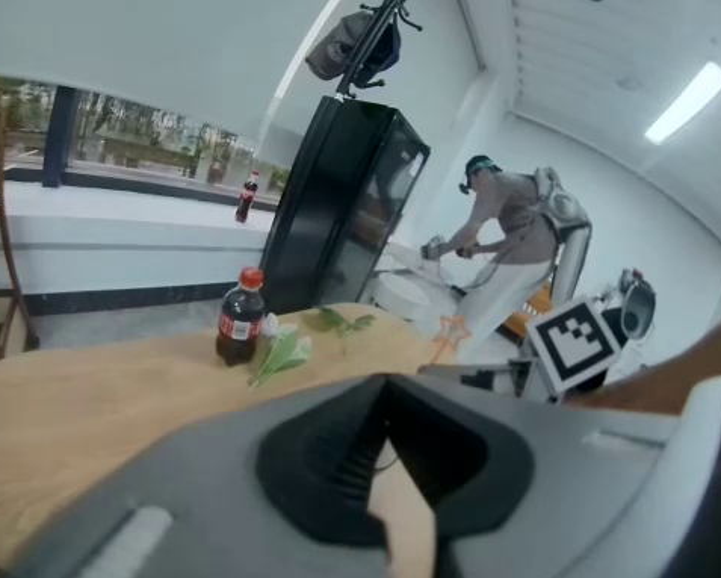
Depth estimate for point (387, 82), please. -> 104.8 centimeters
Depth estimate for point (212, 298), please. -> 96.4 centimeters
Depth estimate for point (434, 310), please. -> 204.9 centimeters
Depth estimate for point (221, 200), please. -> 96.5 centimeters
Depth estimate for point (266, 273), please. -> 74.7 centimeters
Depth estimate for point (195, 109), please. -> 59.0 centimeters
